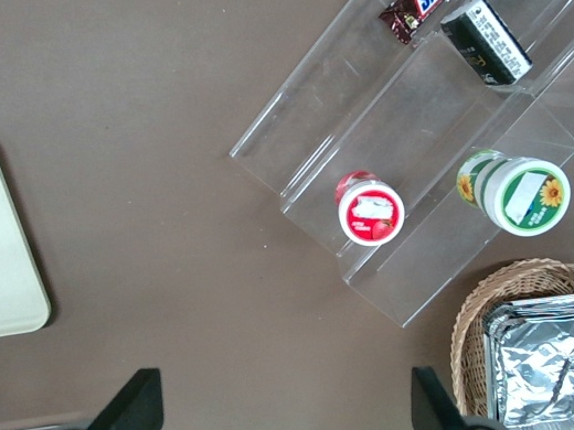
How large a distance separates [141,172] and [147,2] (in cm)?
18.9

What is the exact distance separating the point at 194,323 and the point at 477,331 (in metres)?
0.365

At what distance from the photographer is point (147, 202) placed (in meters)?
0.536

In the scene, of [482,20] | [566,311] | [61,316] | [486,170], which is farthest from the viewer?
[61,316]

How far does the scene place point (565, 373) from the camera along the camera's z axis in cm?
49.3

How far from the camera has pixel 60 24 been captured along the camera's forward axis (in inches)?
19.25

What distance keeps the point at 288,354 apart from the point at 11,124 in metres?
0.446

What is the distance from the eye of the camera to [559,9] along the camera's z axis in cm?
44.0

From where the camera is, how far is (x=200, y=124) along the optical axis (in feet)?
1.672

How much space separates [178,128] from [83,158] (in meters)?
0.121

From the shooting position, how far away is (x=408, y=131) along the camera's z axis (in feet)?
1.633

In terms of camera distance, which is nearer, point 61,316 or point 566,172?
point 566,172

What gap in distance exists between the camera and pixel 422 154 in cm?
50.5

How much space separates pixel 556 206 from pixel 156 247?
44.5 cm

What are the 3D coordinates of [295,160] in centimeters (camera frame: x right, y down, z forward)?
(1.0, -6.6, 51.6)

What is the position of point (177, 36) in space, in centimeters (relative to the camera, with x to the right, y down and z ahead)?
(-12.2, -19.9, 48.7)

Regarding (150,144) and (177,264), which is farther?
(177,264)

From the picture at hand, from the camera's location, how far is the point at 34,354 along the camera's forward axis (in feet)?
1.954

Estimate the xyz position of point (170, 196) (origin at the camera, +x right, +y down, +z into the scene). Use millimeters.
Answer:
(-142, -22, 533)

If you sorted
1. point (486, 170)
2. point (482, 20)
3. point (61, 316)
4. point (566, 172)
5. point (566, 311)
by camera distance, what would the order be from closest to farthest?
1. point (486, 170)
2. point (482, 20)
3. point (566, 311)
4. point (566, 172)
5. point (61, 316)

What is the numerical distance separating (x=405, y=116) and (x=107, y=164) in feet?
1.182

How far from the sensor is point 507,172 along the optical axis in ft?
0.926

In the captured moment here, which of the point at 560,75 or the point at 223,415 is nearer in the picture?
the point at 560,75
